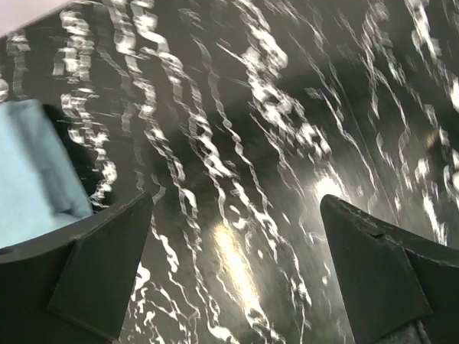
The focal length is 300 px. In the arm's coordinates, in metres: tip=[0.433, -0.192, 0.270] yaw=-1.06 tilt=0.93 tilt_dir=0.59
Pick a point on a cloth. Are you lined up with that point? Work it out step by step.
Cloth: at (40, 196)
Where the gripper would land if it went straight down: (258, 190)
Offset right in the image ~ -0.291 m
Offset up in the image ~ -0.014 m
Image right, in the arm's axes = (cos(yaw), sin(yaw)) = (cos(-1.06), sin(-1.06)) = (0.489, -0.872)
Image up, in the arm's axes = (-sin(yaw), cos(yaw)) = (0.872, 0.489)
Move = offset right * image right + offset up * image up = -0.291 * (0.489, -0.872) + (-0.014) * (0.872, 0.489) = (-0.155, 0.247) m
Goal = tip + move = (0.433, -0.192) + (-0.155, 0.247) = (0.278, 0.055) m
Length of the move = sqrt((-0.155)**2 + 0.247**2) = 0.292 m
Lined up (within 0.02 m)? 0.292 >= 0.02, so no
